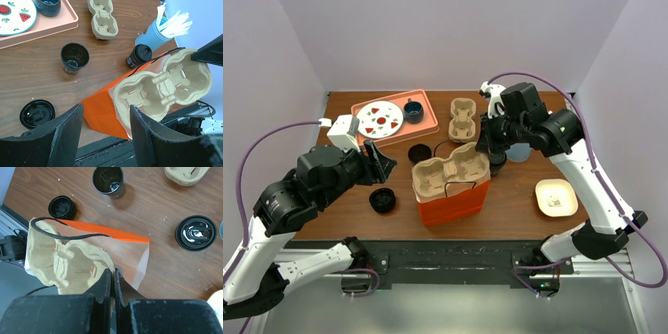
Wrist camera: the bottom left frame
Query: Estimate the true distance between the cardboard carrier at 66,267 and the lidded coffee at 196,233. [mm] Roughly is fine.
Result: 299
Query: Quick one: depth of the lidded coffee at 196,233? [mm] Roughly is fine.
Result: 322
Query: Give the depth of the cardboard carrier at 66,267 relative to the camera. [mm] Roughly is fine.
Result: 191
Query: Give me the range from the camera to the surface at 149,197. [mm] Roughly is fine.
Result: 442
Query: Depth reading at the surface at 78,286? [mm] Roughly is fine.
Result: 205
Query: When you look at this photo, can you tell me which of the two, the surface at 82,188 or the surface at 12,298, is positioned farther away from the camera that took it?
Result: surface at 12,298
